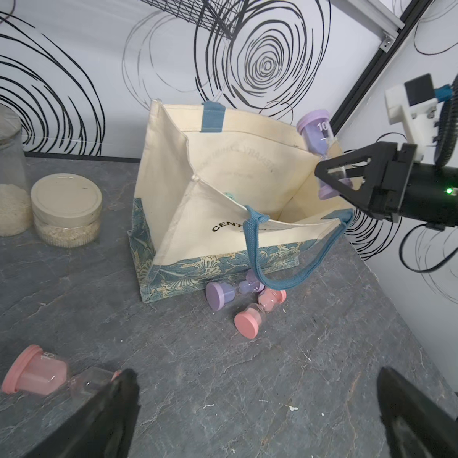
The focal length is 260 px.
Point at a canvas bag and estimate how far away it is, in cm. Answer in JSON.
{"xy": [227, 180], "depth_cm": 46.3}
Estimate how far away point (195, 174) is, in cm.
24.1
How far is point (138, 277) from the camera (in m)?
0.40
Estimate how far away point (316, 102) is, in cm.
71.3
